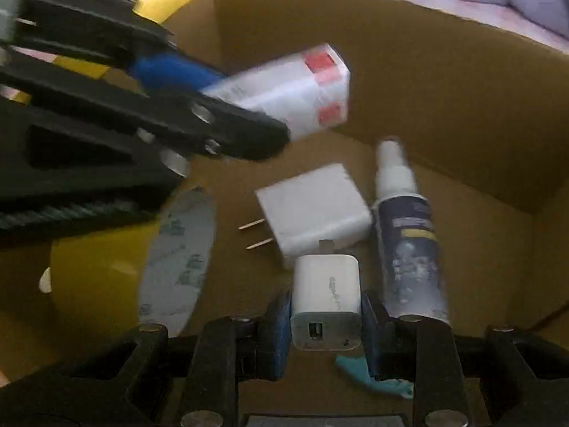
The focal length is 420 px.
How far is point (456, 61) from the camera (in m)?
0.19
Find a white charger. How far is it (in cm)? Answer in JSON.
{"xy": [326, 299], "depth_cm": 13.0}
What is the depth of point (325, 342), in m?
0.13
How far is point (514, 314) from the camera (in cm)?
20.0
